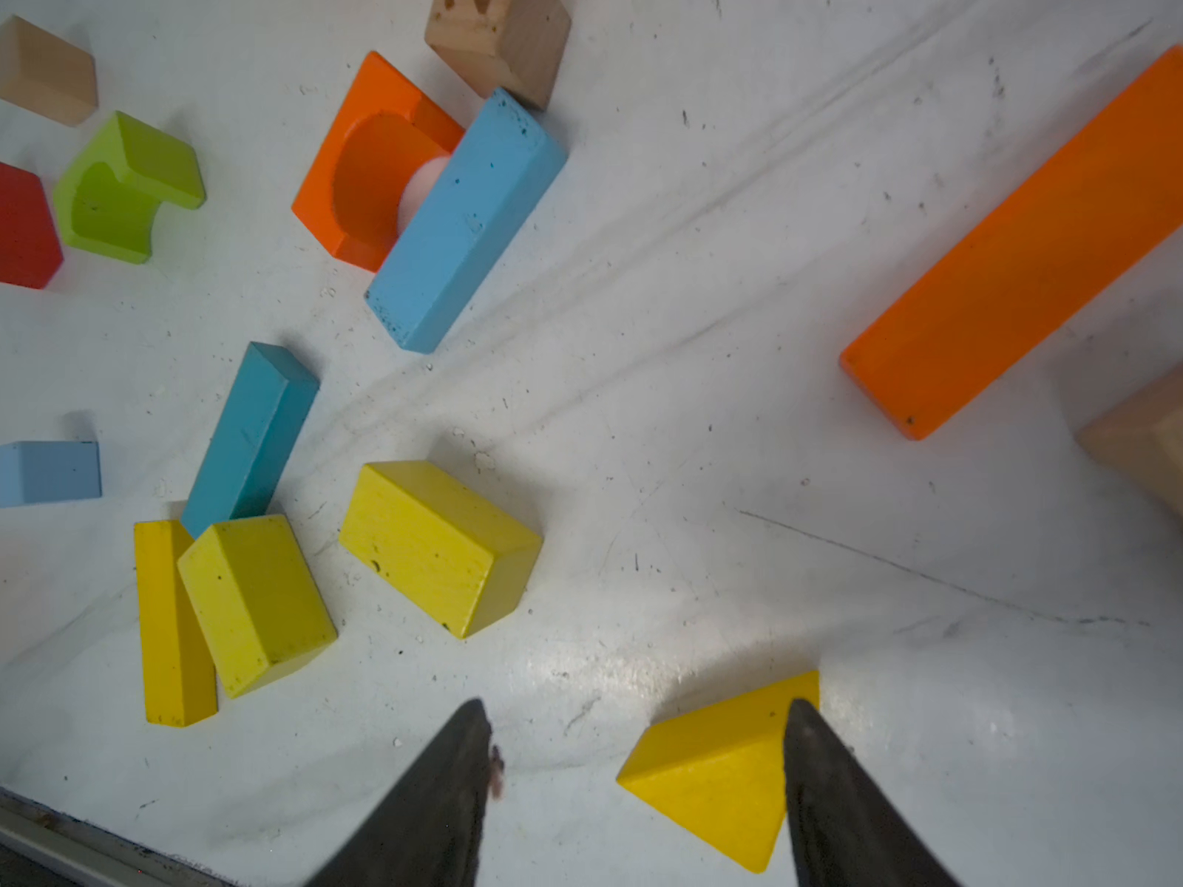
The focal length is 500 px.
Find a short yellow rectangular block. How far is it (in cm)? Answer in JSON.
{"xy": [254, 596], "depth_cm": 19.5}
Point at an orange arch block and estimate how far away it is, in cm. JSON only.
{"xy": [392, 131], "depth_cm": 17.3}
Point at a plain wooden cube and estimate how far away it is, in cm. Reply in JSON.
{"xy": [52, 81], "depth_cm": 25.9}
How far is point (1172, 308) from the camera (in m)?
0.117
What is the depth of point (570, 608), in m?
0.174
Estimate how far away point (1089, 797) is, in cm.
12.4
